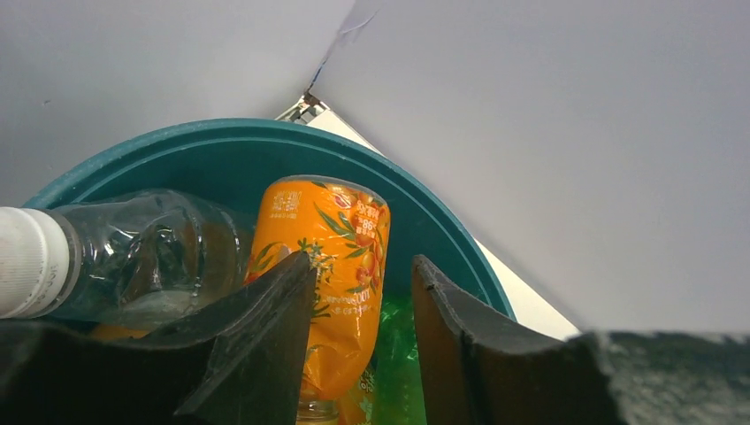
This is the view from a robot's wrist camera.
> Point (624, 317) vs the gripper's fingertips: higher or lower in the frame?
Lower
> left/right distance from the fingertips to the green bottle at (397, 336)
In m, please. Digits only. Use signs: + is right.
0.019
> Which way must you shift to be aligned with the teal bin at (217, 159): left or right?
left
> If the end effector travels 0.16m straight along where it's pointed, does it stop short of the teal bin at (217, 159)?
No
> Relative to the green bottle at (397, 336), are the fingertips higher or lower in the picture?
Higher
